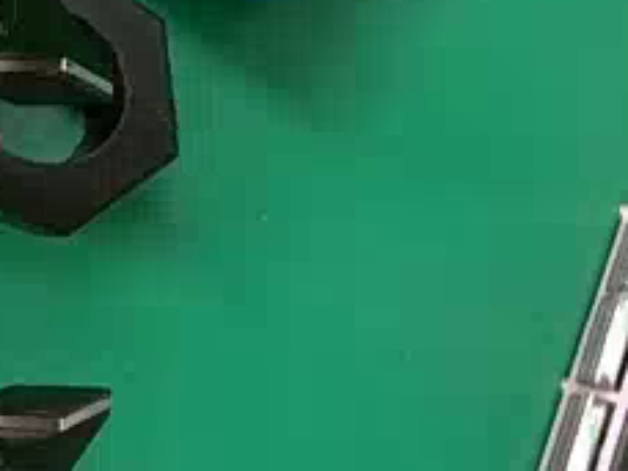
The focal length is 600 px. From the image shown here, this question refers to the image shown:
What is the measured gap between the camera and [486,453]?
395mm

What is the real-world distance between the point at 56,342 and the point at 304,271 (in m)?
0.120

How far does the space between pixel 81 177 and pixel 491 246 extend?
27.5 centimetres

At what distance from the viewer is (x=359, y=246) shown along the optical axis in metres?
0.331

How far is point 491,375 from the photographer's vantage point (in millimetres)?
397

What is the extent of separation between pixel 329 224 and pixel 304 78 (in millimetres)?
77

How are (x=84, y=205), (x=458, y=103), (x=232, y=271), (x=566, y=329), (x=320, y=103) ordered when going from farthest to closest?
(x=566, y=329)
(x=458, y=103)
(x=320, y=103)
(x=232, y=271)
(x=84, y=205)

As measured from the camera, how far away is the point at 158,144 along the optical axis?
0.217 m

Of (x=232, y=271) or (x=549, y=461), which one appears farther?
(x=549, y=461)

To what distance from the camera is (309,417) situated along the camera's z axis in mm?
314

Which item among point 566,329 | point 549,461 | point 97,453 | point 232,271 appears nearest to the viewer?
point 97,453

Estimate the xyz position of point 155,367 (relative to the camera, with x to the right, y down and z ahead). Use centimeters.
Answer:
(-6.9, 5.8, 26.8)

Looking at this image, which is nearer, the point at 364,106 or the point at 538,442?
the point at 364,106

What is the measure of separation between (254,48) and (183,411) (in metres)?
0.175

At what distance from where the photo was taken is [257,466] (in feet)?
0.976

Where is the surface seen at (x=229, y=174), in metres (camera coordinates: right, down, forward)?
(-0.039, -0.029, 0.287)

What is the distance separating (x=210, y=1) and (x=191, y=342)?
0.157 m

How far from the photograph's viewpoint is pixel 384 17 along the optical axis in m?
0.339

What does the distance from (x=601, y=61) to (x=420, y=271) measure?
0.262 meters

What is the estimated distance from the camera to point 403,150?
349 mm

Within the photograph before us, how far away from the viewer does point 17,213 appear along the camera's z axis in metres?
0.194

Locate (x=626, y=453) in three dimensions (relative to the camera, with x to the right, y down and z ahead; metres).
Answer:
(0.212, 0.148, 0.381)

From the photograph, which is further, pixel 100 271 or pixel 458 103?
pixel 458 103
